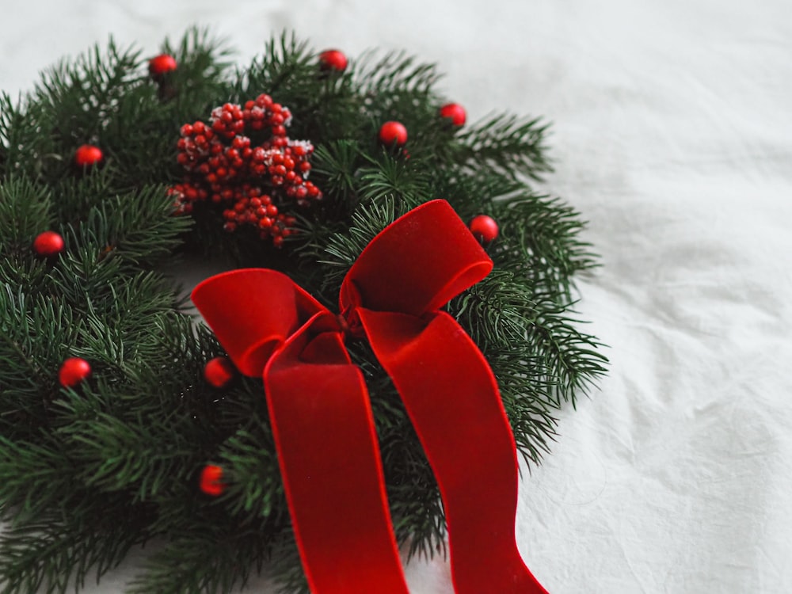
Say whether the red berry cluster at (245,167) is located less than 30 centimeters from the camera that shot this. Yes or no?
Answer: No
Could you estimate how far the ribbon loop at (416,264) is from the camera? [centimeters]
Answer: 67.2 centimeters
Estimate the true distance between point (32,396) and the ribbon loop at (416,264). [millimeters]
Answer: 220 millimeters
